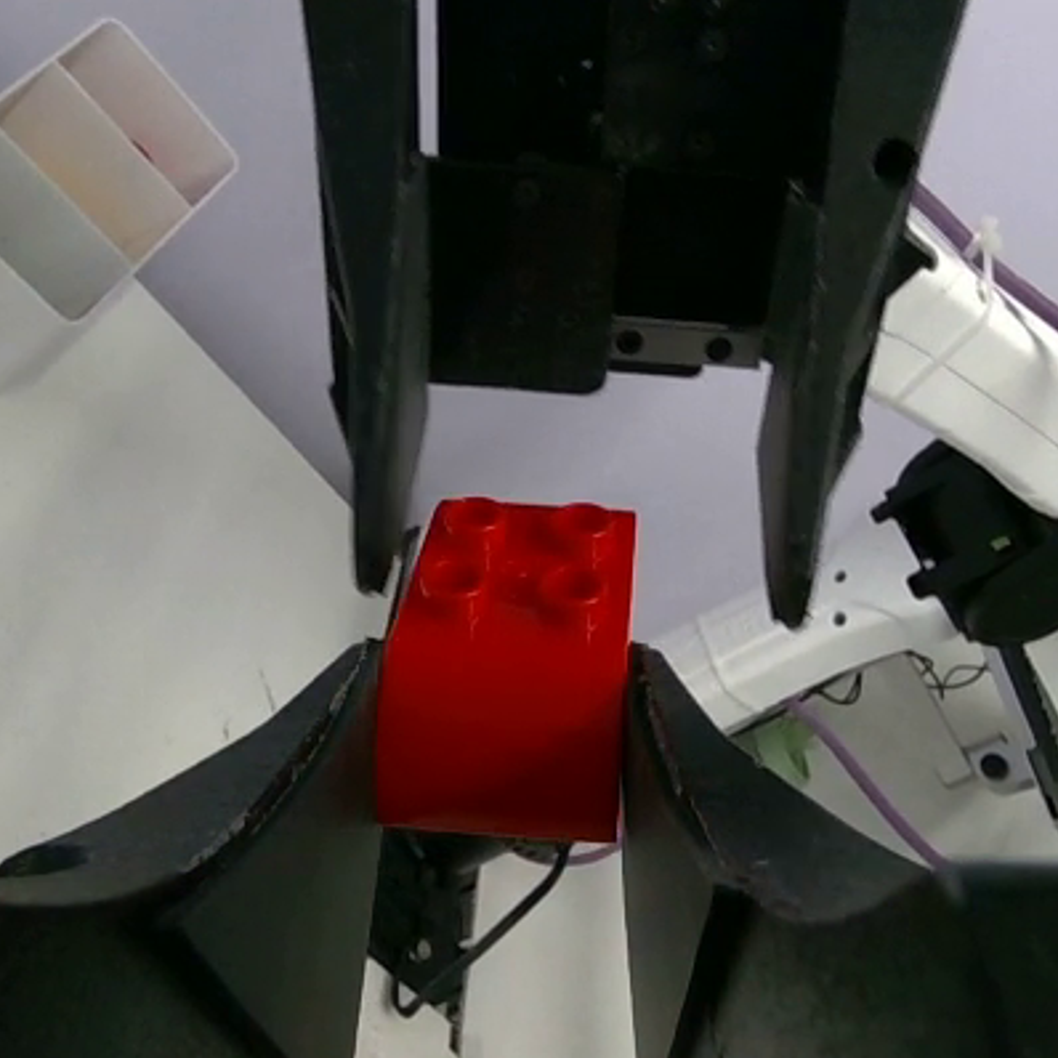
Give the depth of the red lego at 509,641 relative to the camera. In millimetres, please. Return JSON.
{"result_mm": 133}

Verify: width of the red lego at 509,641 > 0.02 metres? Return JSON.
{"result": true}

